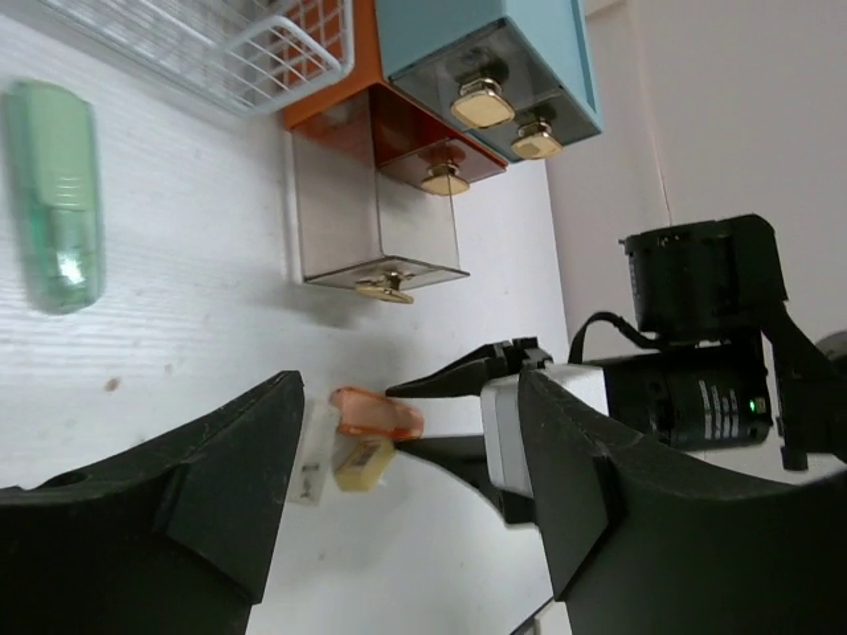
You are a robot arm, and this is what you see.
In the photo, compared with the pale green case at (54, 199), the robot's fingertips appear lower.
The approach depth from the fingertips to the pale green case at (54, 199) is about 74 mm.
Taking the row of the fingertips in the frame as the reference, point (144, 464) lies below it.
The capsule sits 179 mm from the gripper's fingertips.
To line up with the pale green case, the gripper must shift left.
